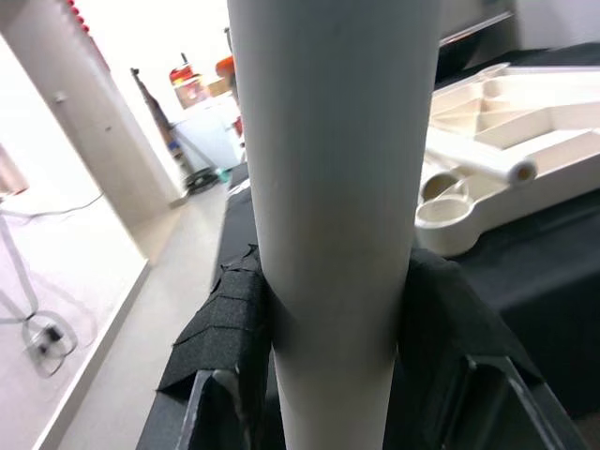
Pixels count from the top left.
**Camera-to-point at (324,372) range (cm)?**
Approx. 8.6 cm.

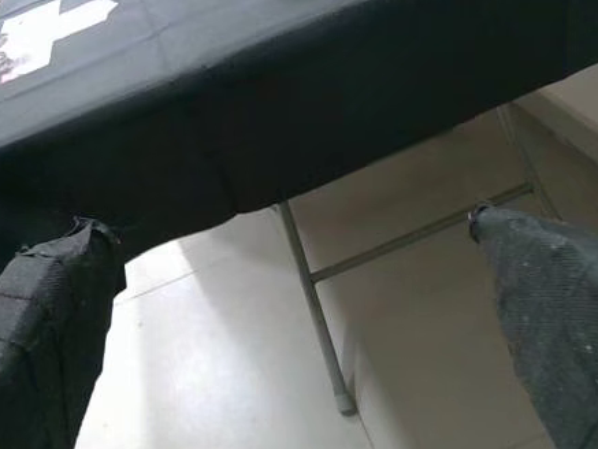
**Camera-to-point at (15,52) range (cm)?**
Approx. 42.2 cm.

